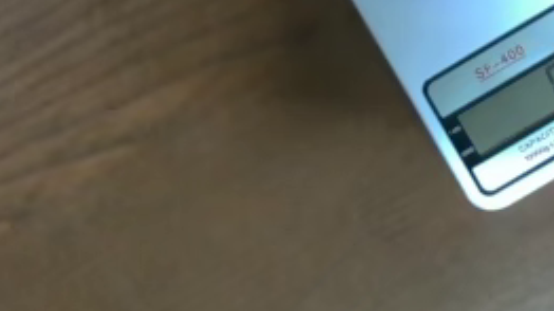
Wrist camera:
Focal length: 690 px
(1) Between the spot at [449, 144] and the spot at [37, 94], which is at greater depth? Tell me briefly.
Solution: The spot at [37, 94] lies farther out.
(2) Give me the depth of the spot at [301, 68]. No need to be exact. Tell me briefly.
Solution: 32 centimeters from the camera.
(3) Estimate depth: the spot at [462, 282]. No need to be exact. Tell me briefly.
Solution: The spot at [462, 282] sits about 29 centimeters away.
